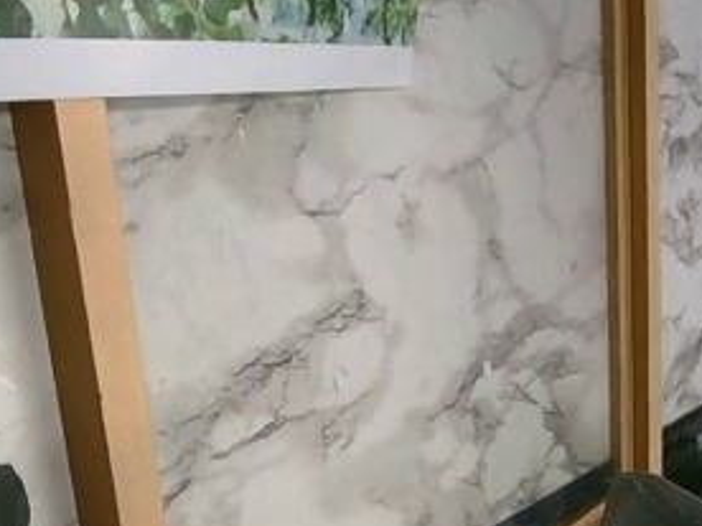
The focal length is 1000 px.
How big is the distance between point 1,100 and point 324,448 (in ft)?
0.549

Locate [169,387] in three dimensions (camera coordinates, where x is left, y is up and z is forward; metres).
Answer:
(0.054, -0.037, 0.294)

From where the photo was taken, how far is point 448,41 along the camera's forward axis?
1.283ft

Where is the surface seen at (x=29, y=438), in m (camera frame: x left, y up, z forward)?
(0.085, -0.046, 0.260)

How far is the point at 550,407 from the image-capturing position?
467 millimetres

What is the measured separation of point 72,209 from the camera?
24.7cm

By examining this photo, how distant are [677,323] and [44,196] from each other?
0.422m

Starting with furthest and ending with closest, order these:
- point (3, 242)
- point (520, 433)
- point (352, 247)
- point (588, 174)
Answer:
point (588, 174) > point (520, 433) > point (352, 247) > point (3, 242)

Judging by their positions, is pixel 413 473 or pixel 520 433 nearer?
pixel 413 473

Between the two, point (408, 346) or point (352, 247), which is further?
point (408, 346)

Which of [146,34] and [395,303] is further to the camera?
[395,303]

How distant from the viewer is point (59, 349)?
26.0cm

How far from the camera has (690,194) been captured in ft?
1.888

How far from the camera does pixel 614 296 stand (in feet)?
1.648

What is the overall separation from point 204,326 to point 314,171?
0.068 metres

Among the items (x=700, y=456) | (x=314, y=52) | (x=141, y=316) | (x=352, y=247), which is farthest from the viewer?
(x=700, y=456)

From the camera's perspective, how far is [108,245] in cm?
25.5

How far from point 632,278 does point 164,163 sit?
289 millimetres

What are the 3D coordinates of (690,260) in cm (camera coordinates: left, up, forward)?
(-19.8, 0.1, 58.2)

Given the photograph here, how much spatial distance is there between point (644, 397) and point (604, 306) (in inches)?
2.08

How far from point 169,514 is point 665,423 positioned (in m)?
0.363

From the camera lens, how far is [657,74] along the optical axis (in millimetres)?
489

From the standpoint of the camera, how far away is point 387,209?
36.9 centimetres
